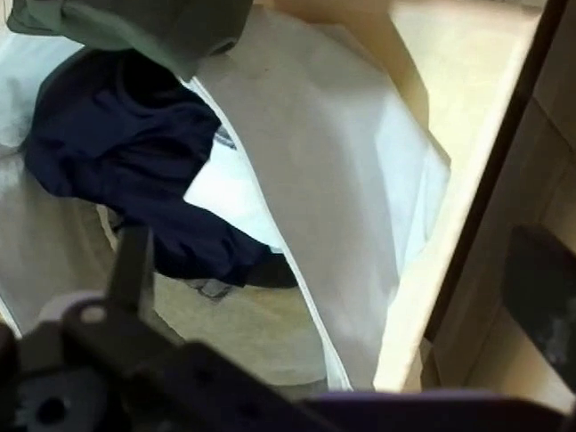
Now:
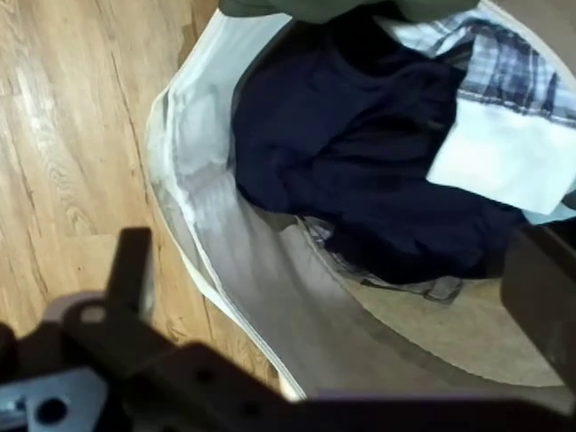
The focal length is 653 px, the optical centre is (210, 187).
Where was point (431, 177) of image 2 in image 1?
[186, 198]
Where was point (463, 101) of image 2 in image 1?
[217, 143]
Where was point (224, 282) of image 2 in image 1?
out of view
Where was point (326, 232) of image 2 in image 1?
[115, 220]
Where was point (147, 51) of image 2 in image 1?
hidden
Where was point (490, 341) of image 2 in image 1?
[242, 338]
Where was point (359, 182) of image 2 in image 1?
[134, 186]
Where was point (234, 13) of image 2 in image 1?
[21, 31]
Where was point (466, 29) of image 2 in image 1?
hidden
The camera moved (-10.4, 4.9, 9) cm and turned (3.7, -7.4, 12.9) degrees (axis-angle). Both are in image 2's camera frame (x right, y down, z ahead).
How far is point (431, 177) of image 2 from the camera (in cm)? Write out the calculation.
Match in image 1: (186, 198)
Lens distortion: small
With the camera's turn undone = (186, 198) rotated by (-3.7, 7.4, -12.9) degrees = (278, 236)
Disparity in x = 278 - 431 = -153 px
Pixels from centre = 278 - 210 = 68 px
Depth = (focal length · move right - pixels from centre · move ahead) / disparity = (653 · (-10.4) - 68 · 9) / (-153) = (-6791.2 - 612) / (-153) = -7403.2 / (-153) = 48.4 cm
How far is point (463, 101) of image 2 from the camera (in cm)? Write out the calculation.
Match in image 1: (217, 143)
Lens distortion: small
With the camera's turn undone = (217, 143) rotated by (-3.7, 7.4, -12.9) degrees = (296, 175)
Disparity in x = 296 - 463 = -167 px
Pixels from centre = 296 - 210 = 86 px
Depth = (focal length · move right - pixels from centre · move ahead) / disparity = (653 · (-10.4) - 86 · 9) / (-167) = (-6791.2 - 774) / (-167) = -7565.2 / (-167) = 45.3 cm
